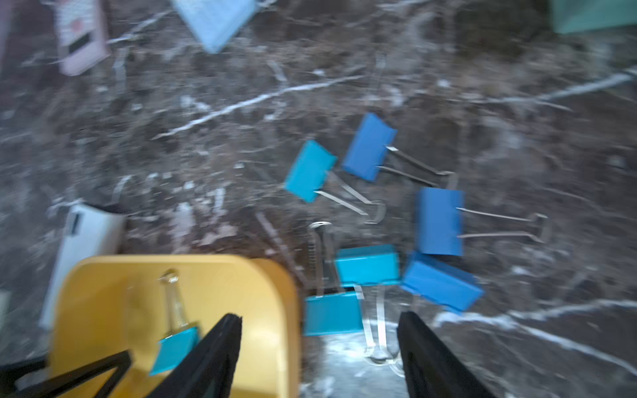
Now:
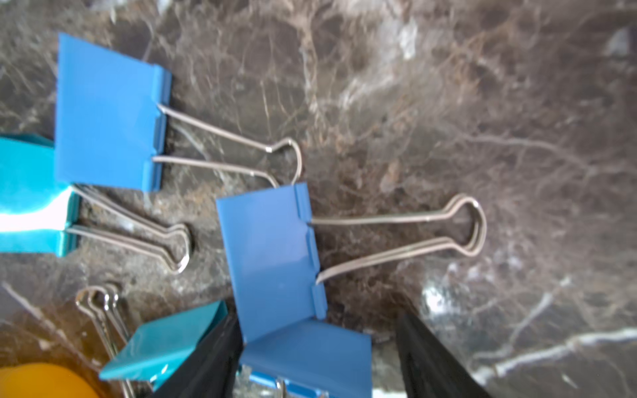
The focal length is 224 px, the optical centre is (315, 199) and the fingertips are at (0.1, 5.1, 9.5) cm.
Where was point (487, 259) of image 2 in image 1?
[548, 248]
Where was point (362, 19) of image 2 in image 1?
[492, 129]
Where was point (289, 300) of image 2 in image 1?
[444, 242]
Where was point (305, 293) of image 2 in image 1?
[452, 241]
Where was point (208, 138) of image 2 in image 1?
[405, 163]
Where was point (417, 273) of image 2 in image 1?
[507, 249]
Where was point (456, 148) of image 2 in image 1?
[535, 191]
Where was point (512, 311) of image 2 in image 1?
[560, 279]
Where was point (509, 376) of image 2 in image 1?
[557, 318]
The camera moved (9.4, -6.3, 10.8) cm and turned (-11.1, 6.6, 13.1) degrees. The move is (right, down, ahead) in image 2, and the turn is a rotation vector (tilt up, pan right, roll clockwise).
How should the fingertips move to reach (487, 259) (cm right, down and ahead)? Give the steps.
Match in image 1: (548, 248)
Lens distortion: small
Without the rotation = (548, 248) rotated by (11.1, -6.6, -13.1) degrees = (500, 156)
Parallax in y = 156 − 259 = -103 px
Pixels from centre = 156 − 199 = -43 px
Depth = (focal length × move down − pixels from centre × move ahead) / parallax = (224 × (-6.3) − (-43) × 10.8) / (-103) = (-1411.2 − (-464.4)) / (-103) = -946.8 / (-103) = 9.2 cm
Right of the camera ≈ 7.0 cm
Down from the camera ≈ 2.3 cm
Offset = (right, down, depth) − fingertips = (7.0, 2.3, 9.2) − (0.1, 5.1, 9.5) = (6.9, -2.8, -0.3) cm
Is that point where the fingertips would close? no
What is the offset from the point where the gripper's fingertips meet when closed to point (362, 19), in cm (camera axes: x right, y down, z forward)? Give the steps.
Match in image 1: (492, 129)
Lens distortion: small
Without the rotation = (492, 129) rotated by (11.1, -6.6, -13.1) degrees = (443, 48)
Parallax in x = 443 − 362 = 81 px
Pixels from centre = 443 − 315 = 128 px
Depth = (focal length × move right − pixels from centre × move ahead) / parallax = (224 × 9.4 − 128 × 10.8) / 81 = (2105.6 − 1382.4) / 81 = 723.2 / 81 = 8.9 cm
Right of the camera ≈ 1.9 cm
Down from the camera ≈ -6.7 cm
Offset = (right, down, depth) − fingertips = (1.9, -6.7, 8.9) − (0.1, 5.1, 9.5) = (1.8, -11.8, -0.6) cm
Is that point where the fingertips would close? no
